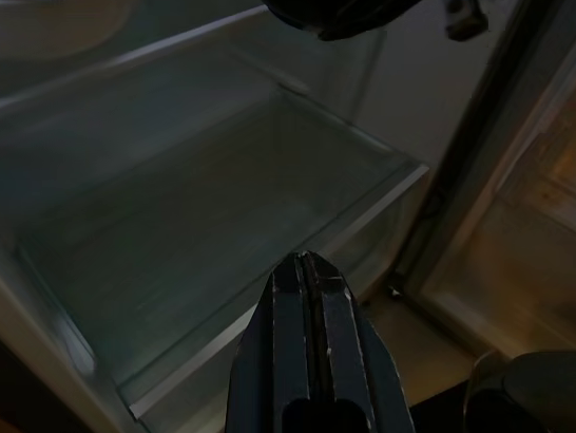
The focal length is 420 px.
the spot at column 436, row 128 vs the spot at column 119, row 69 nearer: The spot at column 119, row 69.
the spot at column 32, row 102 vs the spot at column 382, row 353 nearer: The spot at column 382, row 353.
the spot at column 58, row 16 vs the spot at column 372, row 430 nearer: The spot at column 372, row 430.
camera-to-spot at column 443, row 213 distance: 0.59 m.
